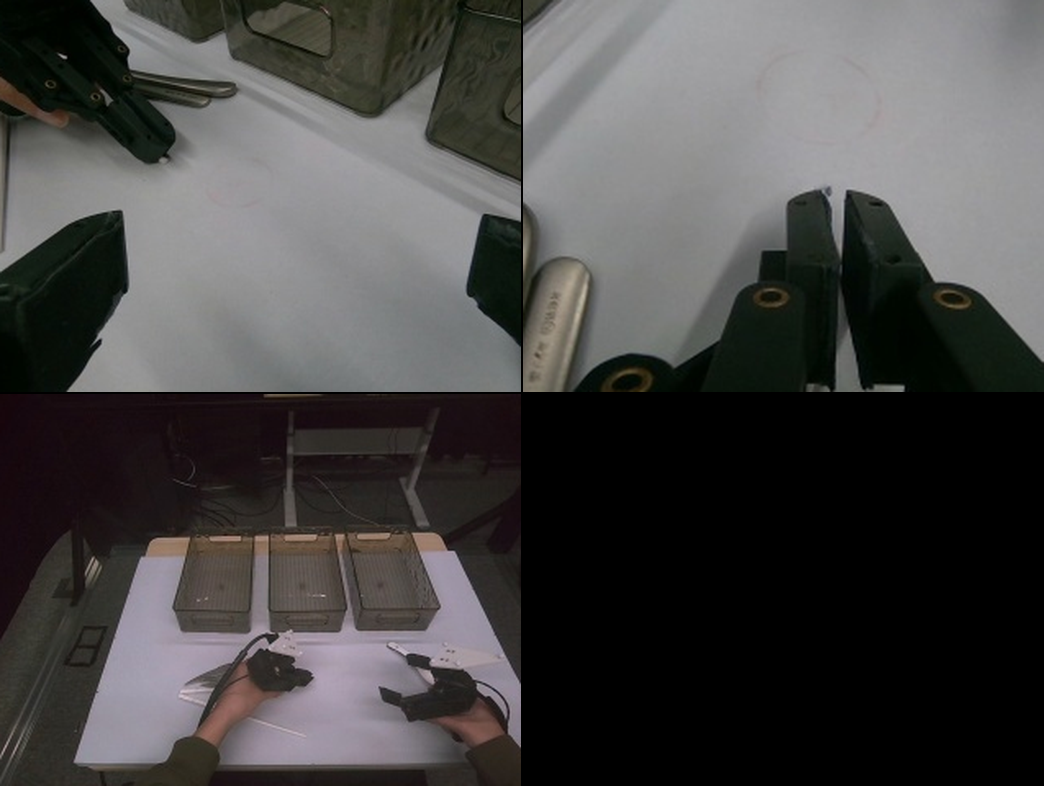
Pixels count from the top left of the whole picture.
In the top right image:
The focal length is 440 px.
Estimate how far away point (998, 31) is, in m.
0.169
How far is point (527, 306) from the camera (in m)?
0.097
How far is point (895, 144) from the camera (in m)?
0.135
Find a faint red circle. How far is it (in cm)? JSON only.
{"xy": [818, 97], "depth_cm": 14.1}
